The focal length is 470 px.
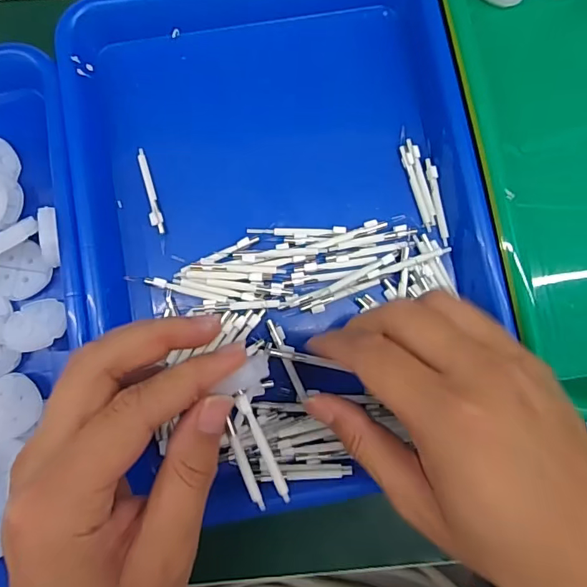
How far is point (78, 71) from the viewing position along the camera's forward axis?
0.29 meters

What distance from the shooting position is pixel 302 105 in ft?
1.06

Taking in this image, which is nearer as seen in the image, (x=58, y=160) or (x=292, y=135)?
(x=58, y=160)

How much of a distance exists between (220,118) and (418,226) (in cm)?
15.6

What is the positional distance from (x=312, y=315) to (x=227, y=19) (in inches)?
8.51

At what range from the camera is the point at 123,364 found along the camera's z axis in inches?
7.74

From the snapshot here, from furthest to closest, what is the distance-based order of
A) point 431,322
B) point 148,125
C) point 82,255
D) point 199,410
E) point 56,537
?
1. point 148,125
2. point 82,255
3. point 431,322
4. point 199,410
5. point 56,537

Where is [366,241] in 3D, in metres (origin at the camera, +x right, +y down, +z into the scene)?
(0.047, -0.034, 0.301)

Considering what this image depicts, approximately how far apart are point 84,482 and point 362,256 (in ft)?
0.66

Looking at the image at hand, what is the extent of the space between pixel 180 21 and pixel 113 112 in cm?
8.0

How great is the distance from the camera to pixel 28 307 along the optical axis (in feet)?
0.94

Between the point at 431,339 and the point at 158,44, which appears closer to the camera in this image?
the point at 431,339

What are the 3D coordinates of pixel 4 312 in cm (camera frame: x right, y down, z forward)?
(-18.2, 1.2, 28.8)

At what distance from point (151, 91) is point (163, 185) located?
0.07 m

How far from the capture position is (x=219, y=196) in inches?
12.34

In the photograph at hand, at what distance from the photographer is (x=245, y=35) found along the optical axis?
1.061 ft

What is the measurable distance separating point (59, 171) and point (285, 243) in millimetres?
147

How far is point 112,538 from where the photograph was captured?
18.3 centimetres

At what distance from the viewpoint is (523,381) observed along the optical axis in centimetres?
20.1

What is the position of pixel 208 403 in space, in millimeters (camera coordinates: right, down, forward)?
(-36, 46, 198)

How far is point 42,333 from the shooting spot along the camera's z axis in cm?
27.6

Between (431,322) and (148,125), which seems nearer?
(431,322)

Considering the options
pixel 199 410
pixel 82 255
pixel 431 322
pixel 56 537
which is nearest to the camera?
pixel 56 537
